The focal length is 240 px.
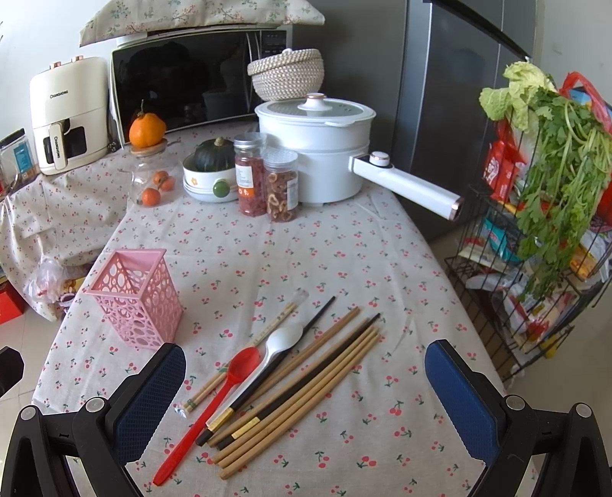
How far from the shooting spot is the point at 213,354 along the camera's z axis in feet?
0.998

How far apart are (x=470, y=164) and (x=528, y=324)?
700 mm

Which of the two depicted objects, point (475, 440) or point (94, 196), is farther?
point (94, 196)

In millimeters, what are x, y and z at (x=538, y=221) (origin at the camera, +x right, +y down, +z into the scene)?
(283, -43, 258)

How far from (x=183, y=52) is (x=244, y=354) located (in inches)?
26.15

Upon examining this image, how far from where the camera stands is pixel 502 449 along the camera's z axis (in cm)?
4.6

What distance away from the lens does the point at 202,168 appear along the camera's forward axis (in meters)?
0.532

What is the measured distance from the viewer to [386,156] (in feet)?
1.527

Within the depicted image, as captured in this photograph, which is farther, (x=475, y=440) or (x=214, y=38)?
(x=214, y=38)

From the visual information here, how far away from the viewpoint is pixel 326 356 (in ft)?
1.003

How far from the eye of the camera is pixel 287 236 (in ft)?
1.591

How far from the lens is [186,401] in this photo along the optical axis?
25.4cm

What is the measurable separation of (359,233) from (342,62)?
0.578 meters

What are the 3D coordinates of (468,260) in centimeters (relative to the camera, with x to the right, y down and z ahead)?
(34.0, 0.6, 53.0)

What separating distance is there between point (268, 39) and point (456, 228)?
96.1cm

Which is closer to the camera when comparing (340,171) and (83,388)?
(83,388)

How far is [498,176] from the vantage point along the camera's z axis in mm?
401
